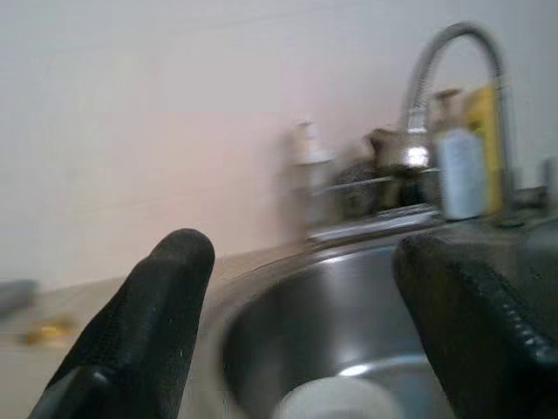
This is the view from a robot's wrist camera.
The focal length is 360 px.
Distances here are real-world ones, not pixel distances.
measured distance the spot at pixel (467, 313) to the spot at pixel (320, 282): 396 millimeters.
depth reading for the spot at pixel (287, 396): 375 millimeters.
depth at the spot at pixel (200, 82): 538 millimeters.
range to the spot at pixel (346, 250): 481 millimeters.
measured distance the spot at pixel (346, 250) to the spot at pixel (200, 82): 330 millimeters.
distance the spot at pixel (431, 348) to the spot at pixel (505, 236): 417 millimeters.
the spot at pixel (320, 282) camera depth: 456 millimeters.
